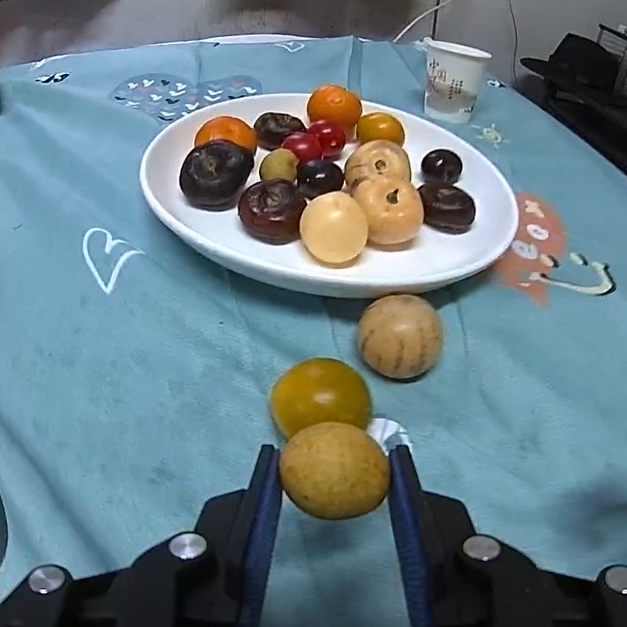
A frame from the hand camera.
I want to know how far the small tan fruit at pixel (x=334, y=472) is from the camera. (Unit: centimetres) No need to be exact.
=> 11
How far into the scene is the paper cup at pixel (x=454, y=68), counting from the camera, in centimetres? No need to be exact.
=> 42
how wide would u say the small tan fruit at pixel (x=334, y=472) is
(Unit: centimetres) No need to be exact.
=> 3
